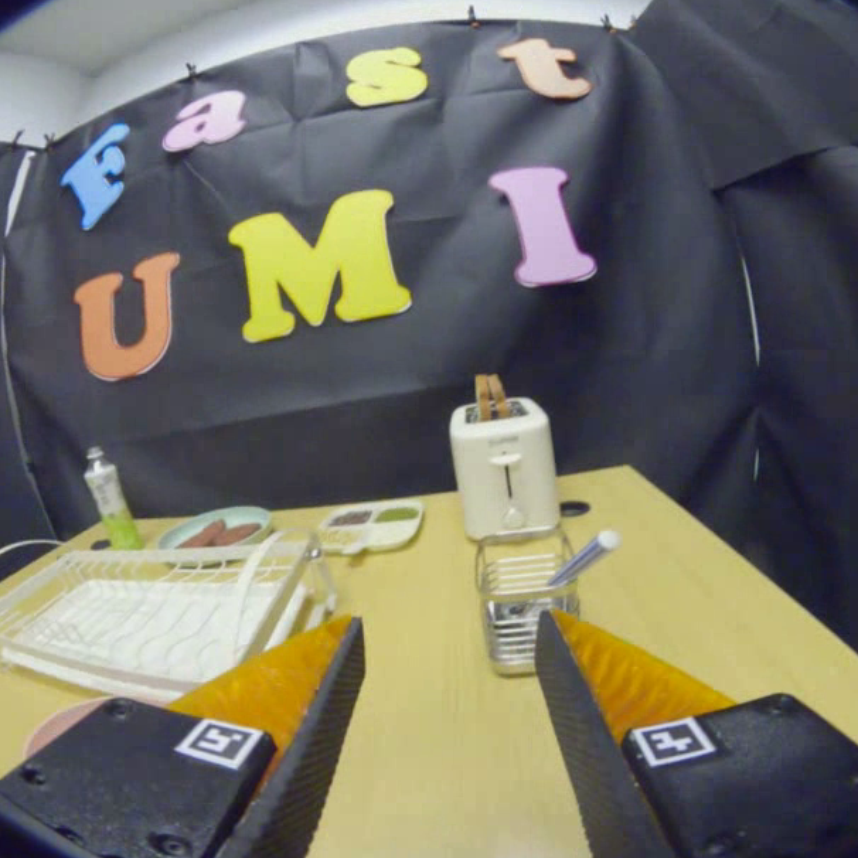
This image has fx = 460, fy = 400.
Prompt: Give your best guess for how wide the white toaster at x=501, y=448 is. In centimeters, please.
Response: Roughly 11.6 centimeters.

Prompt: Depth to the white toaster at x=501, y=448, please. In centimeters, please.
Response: Looks like 51.6 centimeters.

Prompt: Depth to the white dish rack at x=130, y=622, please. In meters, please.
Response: It's 0.376 meters away.

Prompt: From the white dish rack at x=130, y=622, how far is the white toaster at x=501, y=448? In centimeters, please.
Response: Close to 49.5 centimeters.

